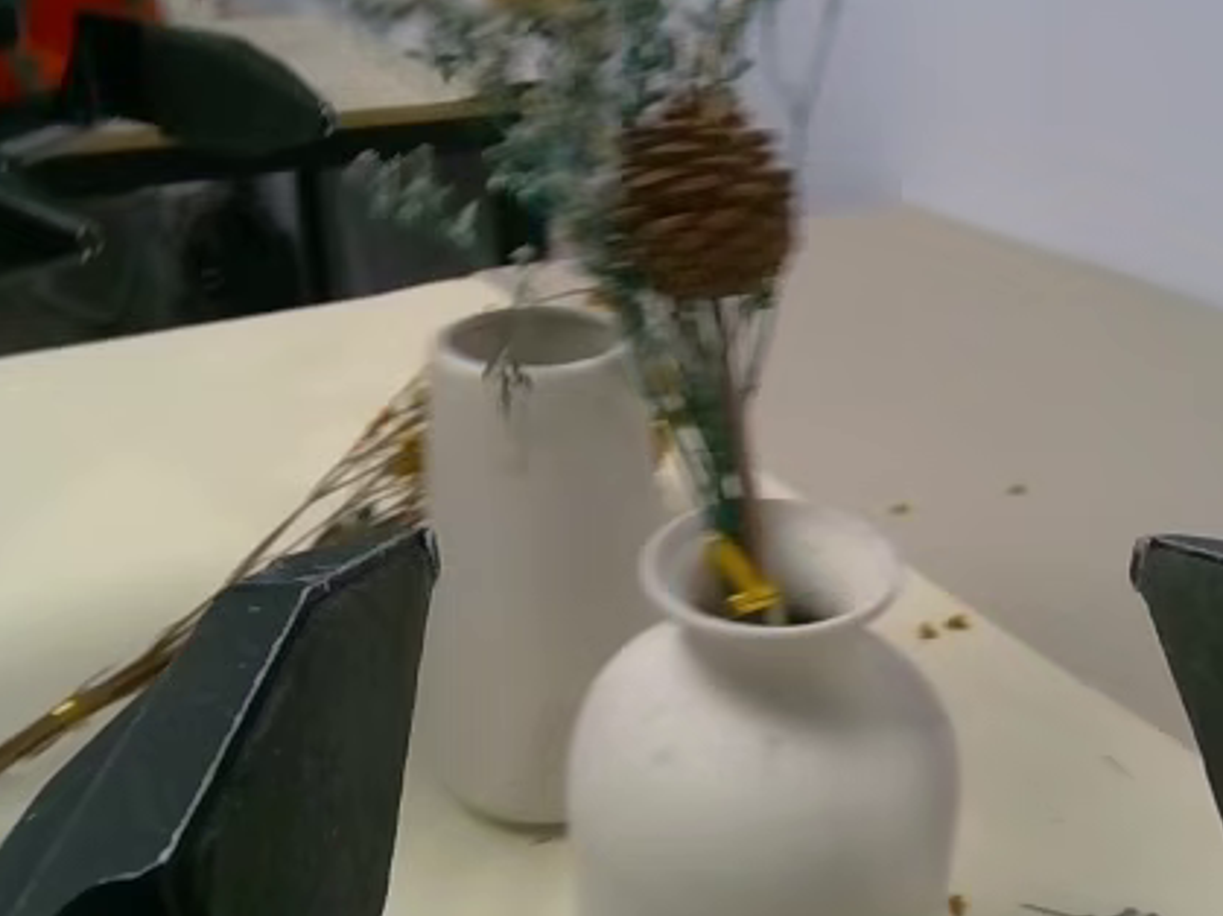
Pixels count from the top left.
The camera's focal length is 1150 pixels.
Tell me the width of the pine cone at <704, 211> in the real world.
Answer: Approx. 3.0 cm
